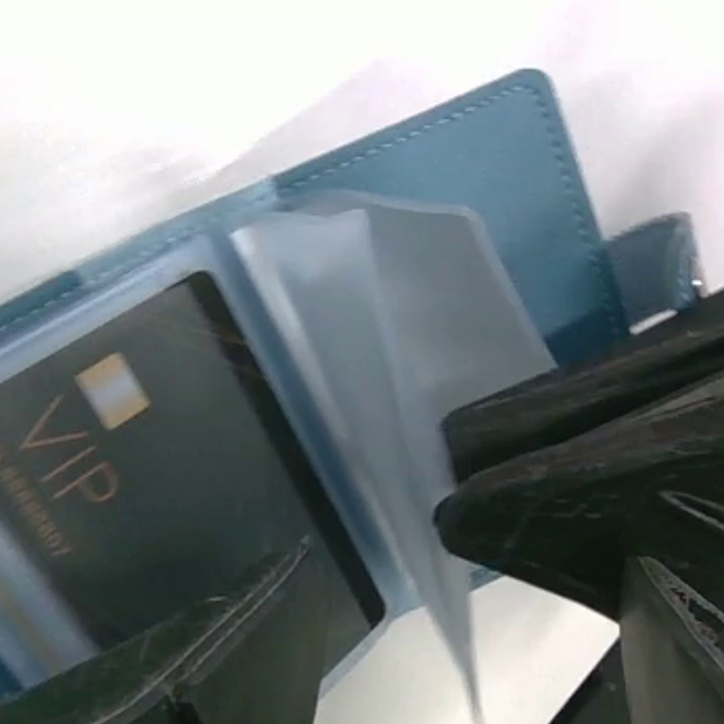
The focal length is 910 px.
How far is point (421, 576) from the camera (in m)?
0.197
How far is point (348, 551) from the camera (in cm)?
20.0
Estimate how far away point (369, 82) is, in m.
0.202
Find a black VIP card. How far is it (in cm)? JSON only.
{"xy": [130, 459], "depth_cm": 16.4}
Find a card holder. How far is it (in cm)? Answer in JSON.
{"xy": [476, 155], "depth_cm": 19.9}
